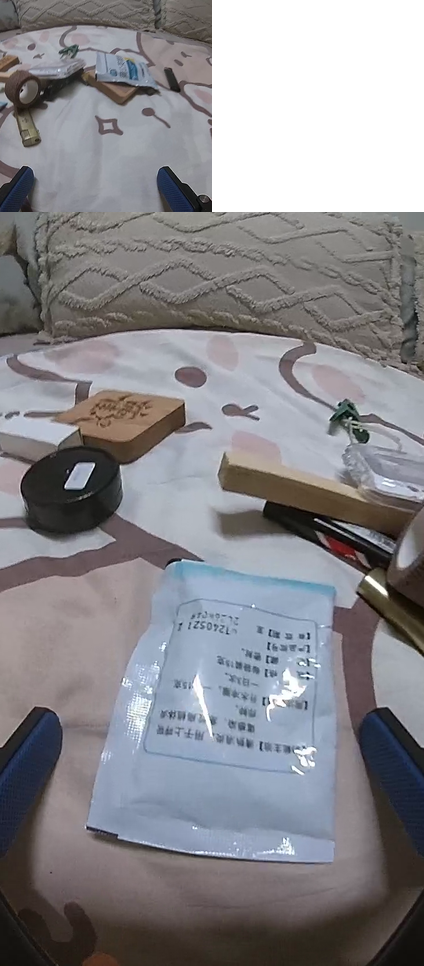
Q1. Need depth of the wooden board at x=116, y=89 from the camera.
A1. about 0.185 m

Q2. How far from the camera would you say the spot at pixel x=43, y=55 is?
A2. about 0.296 m

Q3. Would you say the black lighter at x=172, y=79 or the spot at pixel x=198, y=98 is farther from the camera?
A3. the black lighter at x=172, y=79

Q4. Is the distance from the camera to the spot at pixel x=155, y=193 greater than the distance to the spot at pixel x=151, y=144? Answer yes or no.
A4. no

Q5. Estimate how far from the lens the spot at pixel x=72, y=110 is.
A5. about 0.166 m

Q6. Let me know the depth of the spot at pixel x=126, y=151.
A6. about 0.129 m

